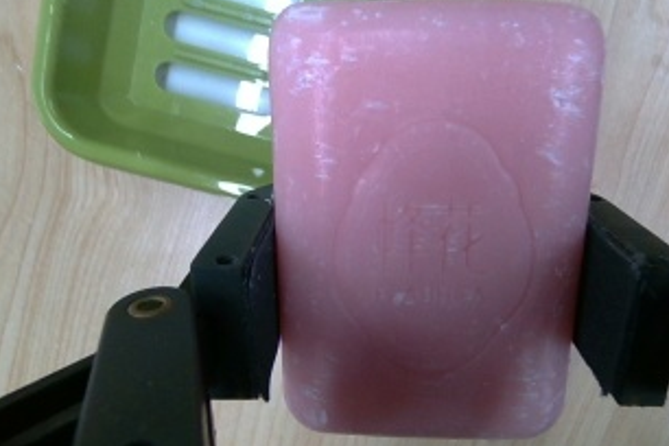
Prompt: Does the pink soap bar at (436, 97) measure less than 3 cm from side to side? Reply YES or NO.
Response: NO

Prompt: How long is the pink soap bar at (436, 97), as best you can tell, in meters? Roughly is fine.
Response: 0.07 m

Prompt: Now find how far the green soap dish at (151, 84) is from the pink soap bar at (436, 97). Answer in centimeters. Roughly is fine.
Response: 13 cm

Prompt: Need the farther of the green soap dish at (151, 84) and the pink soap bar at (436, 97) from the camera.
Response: The green soap dish

